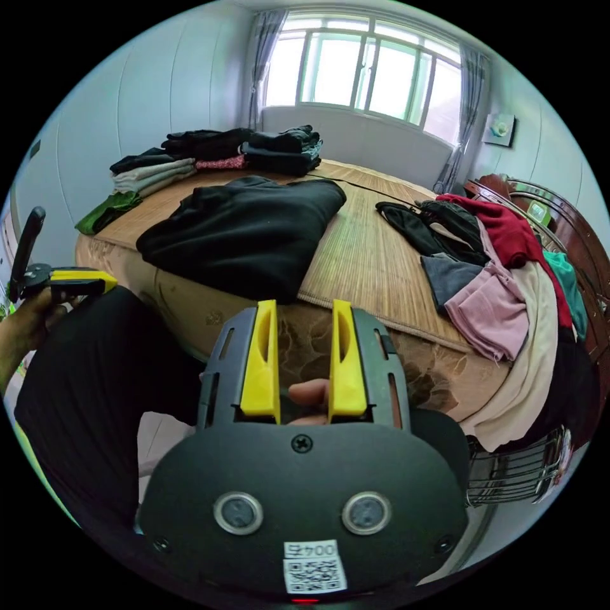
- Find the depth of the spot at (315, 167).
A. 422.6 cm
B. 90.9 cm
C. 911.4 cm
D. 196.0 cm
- B
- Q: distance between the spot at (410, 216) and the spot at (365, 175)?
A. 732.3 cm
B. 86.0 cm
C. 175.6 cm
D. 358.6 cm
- B
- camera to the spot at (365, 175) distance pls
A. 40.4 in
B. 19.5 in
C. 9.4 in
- A
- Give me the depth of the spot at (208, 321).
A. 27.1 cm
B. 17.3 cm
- A
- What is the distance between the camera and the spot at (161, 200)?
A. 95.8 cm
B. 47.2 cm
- B
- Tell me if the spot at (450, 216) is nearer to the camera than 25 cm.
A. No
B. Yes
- A
